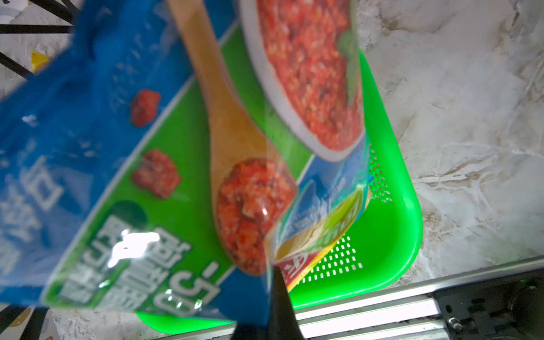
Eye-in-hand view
What distance is the spot at pixel <377, 218> from the camera at (millimetres)?
221 mm
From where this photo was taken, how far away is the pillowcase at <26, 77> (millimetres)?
not in view
Give a pixel on the basket, and its distance along the optical axis in millimetres.
<405, 206>, 181 mm
